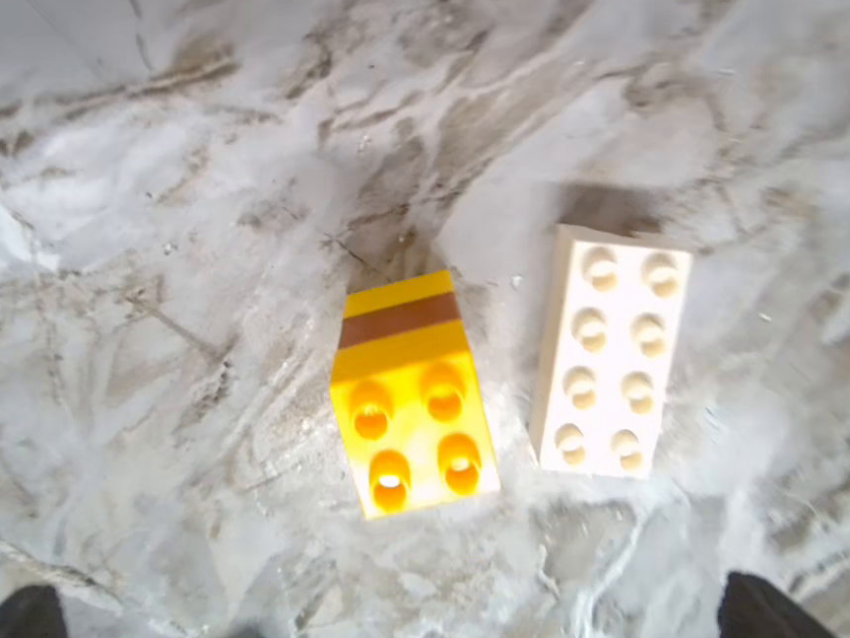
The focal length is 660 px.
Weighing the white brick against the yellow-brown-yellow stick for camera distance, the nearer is the yellow-brown-yellow stick.
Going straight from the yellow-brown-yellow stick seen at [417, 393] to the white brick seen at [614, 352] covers seven centimetres.
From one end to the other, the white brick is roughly six centimetres.
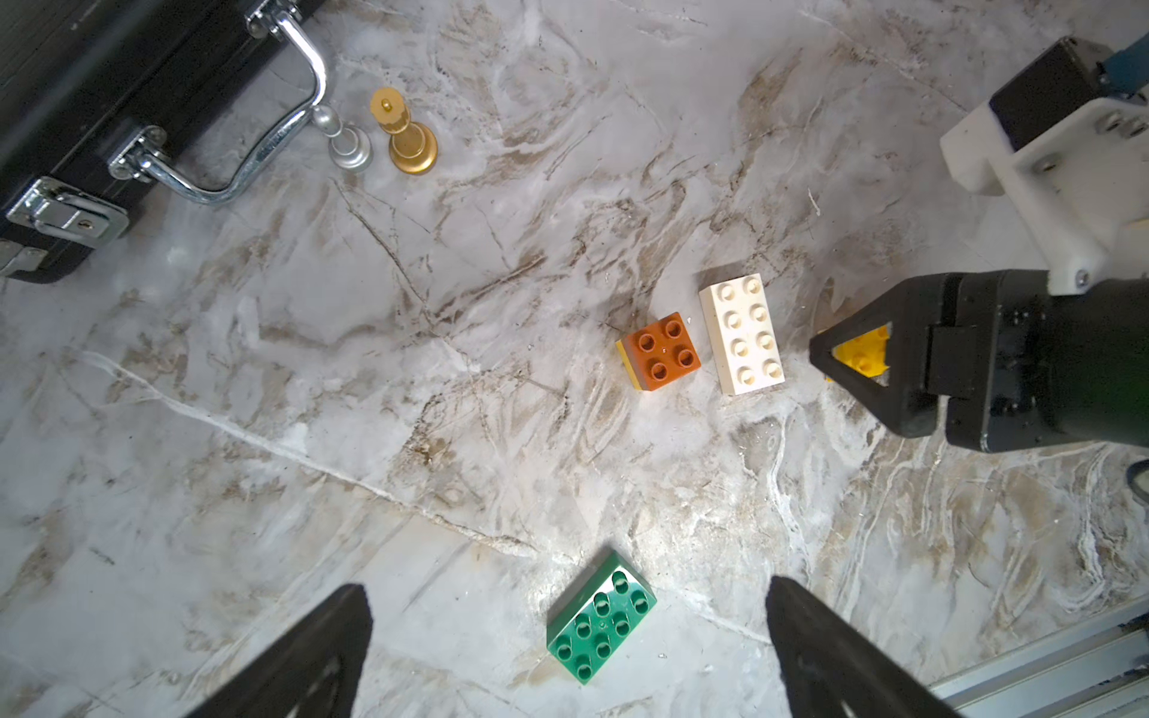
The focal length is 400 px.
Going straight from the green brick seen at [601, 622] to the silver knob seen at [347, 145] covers thirty centimetres.
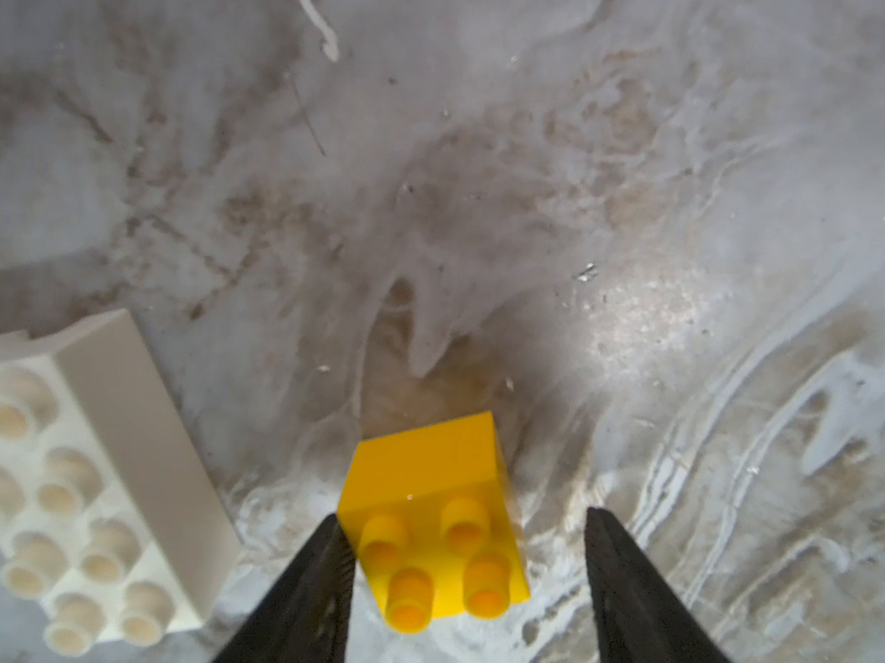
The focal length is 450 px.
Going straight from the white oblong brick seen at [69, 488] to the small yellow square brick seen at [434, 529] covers seven centimetres.
